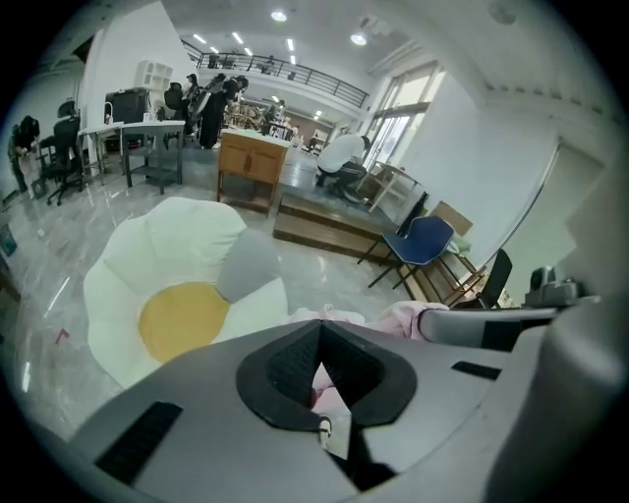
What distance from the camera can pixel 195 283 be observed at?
1.781 feet

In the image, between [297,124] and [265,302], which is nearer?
[265,302]

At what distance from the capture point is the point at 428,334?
90 millimetres

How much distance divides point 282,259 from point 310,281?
0.923ft

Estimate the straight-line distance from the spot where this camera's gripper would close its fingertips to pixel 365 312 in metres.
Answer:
1.108

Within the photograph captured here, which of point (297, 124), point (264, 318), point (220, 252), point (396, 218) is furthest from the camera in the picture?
point (297, 124)

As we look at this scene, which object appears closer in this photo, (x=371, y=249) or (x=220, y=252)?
(x=220, y=252)

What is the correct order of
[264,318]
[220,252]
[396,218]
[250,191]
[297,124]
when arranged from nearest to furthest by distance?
[264,318] → [220,252] → [250,191] → [396,218] → [297,124]

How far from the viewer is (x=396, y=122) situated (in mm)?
3178

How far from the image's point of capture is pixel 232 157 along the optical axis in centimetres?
105.8

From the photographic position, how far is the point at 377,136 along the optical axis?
3.996 m

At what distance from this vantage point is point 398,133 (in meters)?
3.059

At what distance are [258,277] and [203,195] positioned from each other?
1.514 metres

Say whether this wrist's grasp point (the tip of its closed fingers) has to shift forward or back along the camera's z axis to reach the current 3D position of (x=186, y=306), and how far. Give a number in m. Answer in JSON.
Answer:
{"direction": "forward", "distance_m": 0.346}

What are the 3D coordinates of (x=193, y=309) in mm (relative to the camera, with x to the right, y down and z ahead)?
(-494, 238, 459)

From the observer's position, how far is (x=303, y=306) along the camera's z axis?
36.62 inches

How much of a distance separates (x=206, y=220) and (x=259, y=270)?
31.8 centimetres

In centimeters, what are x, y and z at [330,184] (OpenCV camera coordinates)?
(17.9, -96.4, 206.6)

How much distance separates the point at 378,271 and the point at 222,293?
57.73 inches

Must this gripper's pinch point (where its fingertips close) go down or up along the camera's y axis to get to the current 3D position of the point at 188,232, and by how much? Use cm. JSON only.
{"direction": "up", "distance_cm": 12.7}

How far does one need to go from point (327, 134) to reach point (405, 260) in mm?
6517

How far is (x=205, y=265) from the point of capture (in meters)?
0.545

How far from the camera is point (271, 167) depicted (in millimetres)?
1179

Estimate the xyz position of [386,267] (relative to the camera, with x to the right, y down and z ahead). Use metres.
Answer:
(0.815, 0.215, 1.678)

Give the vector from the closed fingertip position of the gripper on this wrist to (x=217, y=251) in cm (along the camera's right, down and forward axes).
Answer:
(-43.4, -4.8, 44.8)

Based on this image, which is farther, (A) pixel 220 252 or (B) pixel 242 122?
(B) pixel 242 122

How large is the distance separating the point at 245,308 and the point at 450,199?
7.957 ft
